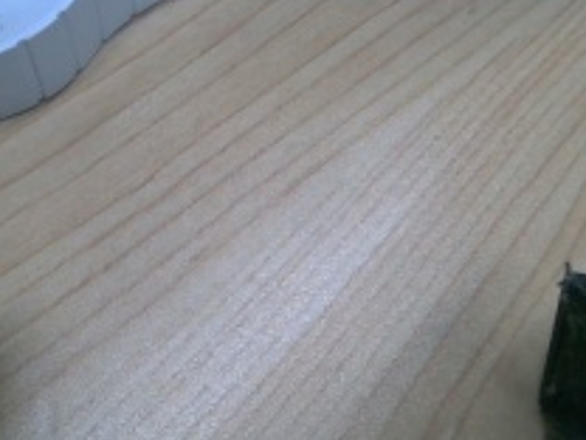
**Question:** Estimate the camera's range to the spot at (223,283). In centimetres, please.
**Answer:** 10.4 cm.

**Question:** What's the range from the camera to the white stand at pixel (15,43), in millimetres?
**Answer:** 106 mm.

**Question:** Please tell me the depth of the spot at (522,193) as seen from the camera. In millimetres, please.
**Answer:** 123 mm.

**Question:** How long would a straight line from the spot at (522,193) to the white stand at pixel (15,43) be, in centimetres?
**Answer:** 9.7 cm.

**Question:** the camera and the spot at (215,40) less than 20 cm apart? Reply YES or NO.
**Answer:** YES.

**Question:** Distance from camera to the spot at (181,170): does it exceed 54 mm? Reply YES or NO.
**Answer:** YES.

